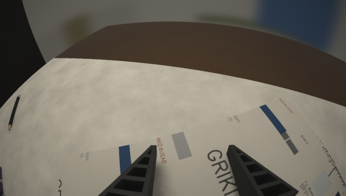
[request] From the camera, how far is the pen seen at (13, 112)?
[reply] Around 0.182 m.
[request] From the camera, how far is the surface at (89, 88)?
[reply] Around 0.215 m.
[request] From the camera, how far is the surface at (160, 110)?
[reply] Around 0.168 m.
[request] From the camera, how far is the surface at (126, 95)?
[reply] Around 0.192 m.
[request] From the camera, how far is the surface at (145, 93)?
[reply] Around 0.192 m.
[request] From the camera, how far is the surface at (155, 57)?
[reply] Around 2.270 m.
